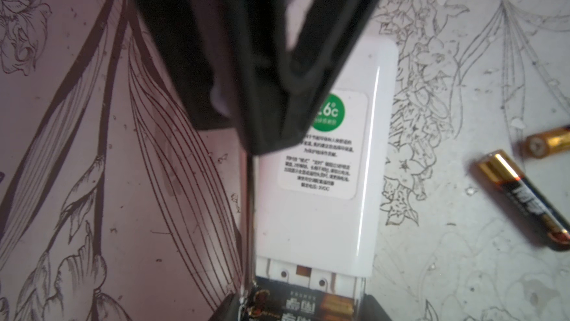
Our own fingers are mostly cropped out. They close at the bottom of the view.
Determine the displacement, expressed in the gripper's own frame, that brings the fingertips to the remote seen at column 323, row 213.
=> Right by 11 millimetres / up by 39 millimetres / forward by 11 millimetres
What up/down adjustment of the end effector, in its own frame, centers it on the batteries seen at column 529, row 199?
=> Up by 43 millimetres
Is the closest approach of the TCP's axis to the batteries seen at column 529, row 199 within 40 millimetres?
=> No
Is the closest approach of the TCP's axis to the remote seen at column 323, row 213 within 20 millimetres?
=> No
